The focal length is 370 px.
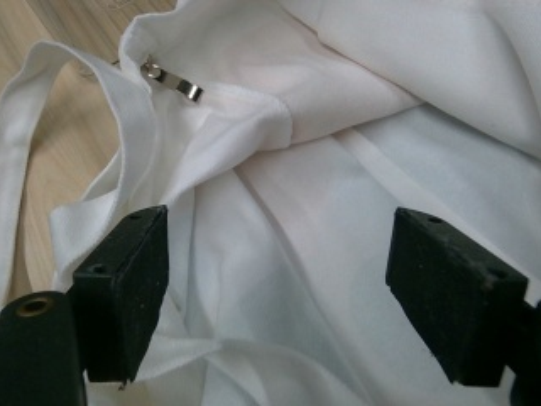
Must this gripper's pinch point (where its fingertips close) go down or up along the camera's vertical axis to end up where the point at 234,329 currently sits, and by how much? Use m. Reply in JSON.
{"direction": "down", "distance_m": 0.051}

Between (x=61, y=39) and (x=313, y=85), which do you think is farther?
(x=61, y=39)

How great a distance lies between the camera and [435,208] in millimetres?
188

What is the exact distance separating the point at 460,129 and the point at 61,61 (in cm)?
22.4

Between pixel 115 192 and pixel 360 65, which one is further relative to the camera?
pixel 360 65

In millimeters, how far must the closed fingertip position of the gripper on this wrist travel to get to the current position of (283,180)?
87

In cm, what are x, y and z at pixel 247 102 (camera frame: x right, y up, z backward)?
(-1.1, 4.8, -17.6)

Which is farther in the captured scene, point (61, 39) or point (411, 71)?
point (61, 39)

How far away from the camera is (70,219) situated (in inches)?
5.38

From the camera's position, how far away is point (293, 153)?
0.661 ft

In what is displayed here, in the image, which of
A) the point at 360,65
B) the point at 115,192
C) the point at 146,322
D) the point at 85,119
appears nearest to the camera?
the point at 146,322

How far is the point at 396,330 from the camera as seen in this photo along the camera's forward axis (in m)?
0.17

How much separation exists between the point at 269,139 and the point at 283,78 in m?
0.04

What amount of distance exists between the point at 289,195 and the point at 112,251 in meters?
0.13

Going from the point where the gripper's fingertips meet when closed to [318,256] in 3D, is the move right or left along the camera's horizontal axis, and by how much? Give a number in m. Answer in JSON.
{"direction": "right", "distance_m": 0.023}

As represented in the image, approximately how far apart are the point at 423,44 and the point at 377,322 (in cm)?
13.8

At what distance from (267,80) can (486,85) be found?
4.13 inches

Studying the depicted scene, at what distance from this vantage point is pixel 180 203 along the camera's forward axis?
0.552 ft

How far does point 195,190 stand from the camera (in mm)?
186

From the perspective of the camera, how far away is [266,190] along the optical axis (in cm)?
19.6

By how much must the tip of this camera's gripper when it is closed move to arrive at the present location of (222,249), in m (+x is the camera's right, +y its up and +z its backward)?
(-0.024, -0.017, -0.068)

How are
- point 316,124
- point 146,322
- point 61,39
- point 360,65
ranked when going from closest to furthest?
1. point 146,322
2. point 316,124
3. point 360,65
4. point 61,39

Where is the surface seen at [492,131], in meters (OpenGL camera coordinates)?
(0.109, 0.035, -0.189)

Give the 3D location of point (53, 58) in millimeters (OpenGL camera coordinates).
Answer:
(-121, 81, -195)

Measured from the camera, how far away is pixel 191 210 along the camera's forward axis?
0.594 feet

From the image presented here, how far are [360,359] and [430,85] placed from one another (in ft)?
0.45

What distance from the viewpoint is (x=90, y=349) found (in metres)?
0.07
